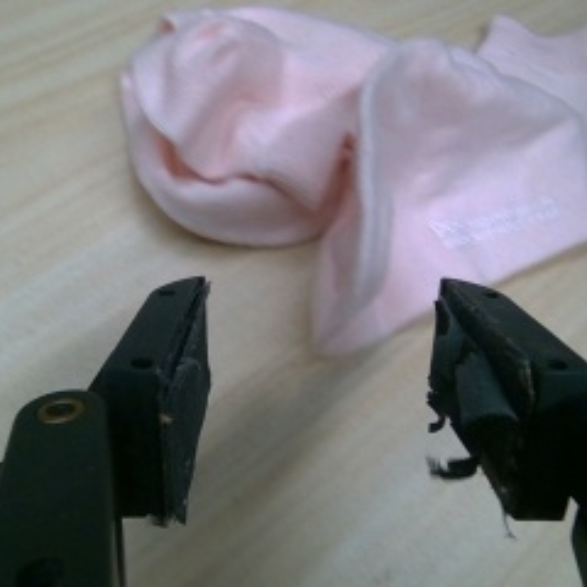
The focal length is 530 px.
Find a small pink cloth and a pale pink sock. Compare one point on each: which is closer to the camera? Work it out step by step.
Small pink cloth: pixel (461, 160), depth ≈ 16.5 cm
Pale pink sock: pixel (243, 81), depth ≈ 13.9 cm
Compare the depths: 13.9 < 16.5
Closer to the camera: pale pink sock
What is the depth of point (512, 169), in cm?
17.6
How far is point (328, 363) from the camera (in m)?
0.140
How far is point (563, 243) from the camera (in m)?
0.170
